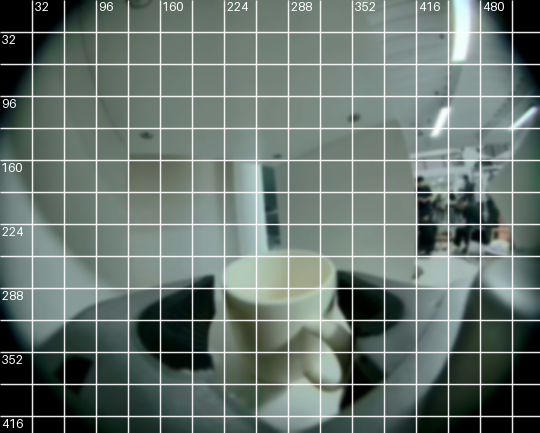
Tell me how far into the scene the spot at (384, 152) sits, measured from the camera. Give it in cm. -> 11.3 cm or so.
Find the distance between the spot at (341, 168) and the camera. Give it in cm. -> It's about 15.9 cm away.
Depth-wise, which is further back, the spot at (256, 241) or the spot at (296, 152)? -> My answer is the spot at (256, 241).
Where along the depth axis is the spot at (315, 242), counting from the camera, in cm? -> Its depth is about 20.3 cm.
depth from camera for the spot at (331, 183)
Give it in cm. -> Maybe 17.3 cm.
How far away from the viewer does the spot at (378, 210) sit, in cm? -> Depth: 12.8 cm.
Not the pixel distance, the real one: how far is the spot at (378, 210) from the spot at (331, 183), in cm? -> Somewhere around 7.4 cm.
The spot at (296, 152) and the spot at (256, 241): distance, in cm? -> About 23.3 cm.
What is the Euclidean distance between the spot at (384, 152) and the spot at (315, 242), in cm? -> About 16.4 cm, straight-line.
